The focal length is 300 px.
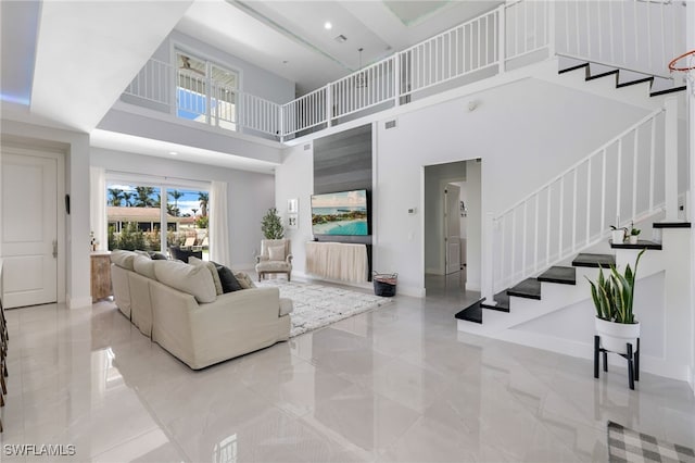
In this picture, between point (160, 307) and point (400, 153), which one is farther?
point (400, 153)

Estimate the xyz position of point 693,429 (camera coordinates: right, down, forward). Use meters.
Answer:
(2.09, 1.20, 1.83)

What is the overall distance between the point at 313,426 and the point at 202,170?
7245mm

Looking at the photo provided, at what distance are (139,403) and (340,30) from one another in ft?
23.6

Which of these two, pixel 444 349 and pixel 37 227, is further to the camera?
pixel 37 227

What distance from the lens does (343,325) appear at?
151 inches

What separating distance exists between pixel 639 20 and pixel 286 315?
5.49 metres

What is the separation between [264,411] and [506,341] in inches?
100

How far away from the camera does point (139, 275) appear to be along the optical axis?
3.58m

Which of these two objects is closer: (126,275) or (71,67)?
(71,67)

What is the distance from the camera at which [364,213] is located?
5.93 m

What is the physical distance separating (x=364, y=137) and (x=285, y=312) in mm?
3981

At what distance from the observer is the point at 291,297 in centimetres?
519

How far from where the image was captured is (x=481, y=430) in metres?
1.84

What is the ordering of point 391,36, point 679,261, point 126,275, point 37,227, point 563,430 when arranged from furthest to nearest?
point 391,36 > point 37,227 > point 126,275 > point 679,261 > point 563,430

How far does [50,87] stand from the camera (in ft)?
9.91

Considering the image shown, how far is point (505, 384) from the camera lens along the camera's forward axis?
2.38 meters

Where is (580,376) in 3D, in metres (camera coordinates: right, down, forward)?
(1.90, 1.18, 2.48)

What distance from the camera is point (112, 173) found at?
6.37 m

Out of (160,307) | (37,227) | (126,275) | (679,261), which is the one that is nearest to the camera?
(679,261)

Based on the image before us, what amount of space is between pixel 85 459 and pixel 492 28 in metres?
7.59

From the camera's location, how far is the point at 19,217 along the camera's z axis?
15.1ft

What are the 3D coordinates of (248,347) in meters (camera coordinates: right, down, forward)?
(-0.96, 1.12, 2.93)
